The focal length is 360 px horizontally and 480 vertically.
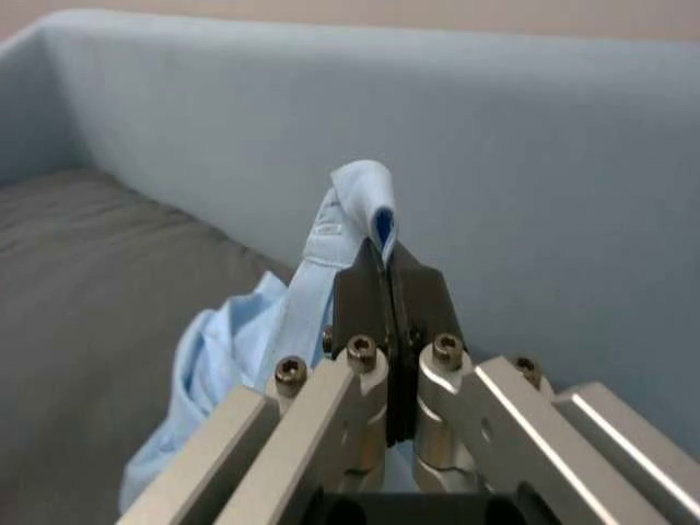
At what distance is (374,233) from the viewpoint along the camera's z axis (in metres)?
0.14

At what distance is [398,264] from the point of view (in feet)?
0.43

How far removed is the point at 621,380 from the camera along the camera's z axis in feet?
1.57

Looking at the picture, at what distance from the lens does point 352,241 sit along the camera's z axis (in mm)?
163

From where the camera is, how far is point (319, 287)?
16.7 cm

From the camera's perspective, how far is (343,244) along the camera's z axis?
166 millimetres
